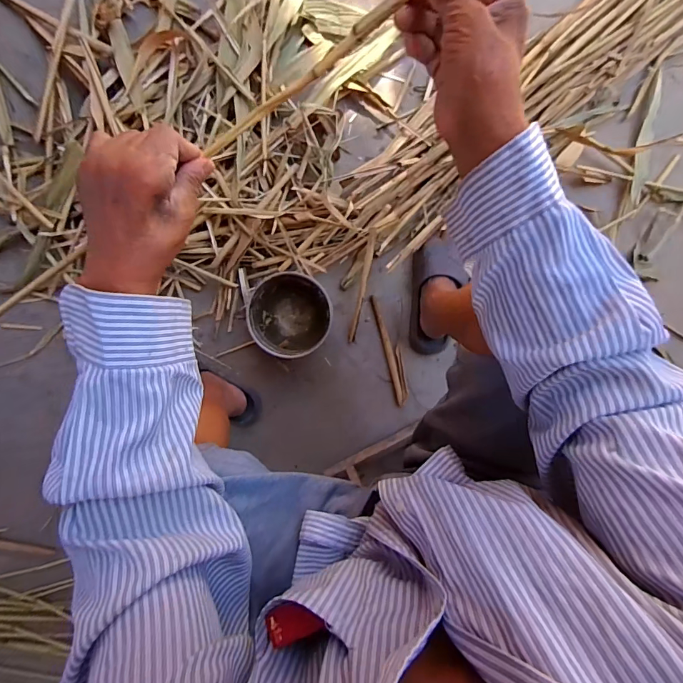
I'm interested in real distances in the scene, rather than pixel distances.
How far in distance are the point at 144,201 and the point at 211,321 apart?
1.890ft

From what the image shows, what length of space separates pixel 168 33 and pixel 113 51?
0.11m

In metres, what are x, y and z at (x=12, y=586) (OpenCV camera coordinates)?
(-0.748, 0.556, 0.918)

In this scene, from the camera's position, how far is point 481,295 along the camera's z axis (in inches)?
13.83

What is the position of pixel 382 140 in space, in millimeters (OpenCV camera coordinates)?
(84, -409, 822)

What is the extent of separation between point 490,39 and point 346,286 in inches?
22.36

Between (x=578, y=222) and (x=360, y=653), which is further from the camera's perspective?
(x=578, y=222)

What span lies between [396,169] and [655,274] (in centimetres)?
61.6

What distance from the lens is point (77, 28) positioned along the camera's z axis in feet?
2.42

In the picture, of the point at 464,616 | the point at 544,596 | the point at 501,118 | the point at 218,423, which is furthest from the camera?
the point at 218,423

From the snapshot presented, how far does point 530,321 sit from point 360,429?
23.70 inches

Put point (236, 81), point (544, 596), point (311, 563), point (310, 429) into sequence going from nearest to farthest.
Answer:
point (544, 596) → point (311, 563) → point (236, 81) → point (310, 429)

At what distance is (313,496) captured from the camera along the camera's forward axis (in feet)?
1.69

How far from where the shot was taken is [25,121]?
77.9 centimetres

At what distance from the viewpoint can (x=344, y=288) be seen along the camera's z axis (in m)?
0.82

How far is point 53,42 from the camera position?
71.8 cm

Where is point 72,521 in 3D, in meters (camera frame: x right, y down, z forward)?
(-0.198, 0.133, 0.298)

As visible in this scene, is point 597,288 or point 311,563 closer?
point 597,288

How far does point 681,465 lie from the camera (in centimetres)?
24.6

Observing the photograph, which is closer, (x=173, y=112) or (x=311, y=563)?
(x=311, y=563)

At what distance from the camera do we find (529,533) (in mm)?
261

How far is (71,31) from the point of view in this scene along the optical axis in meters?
0.72

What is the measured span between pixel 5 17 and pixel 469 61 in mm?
953
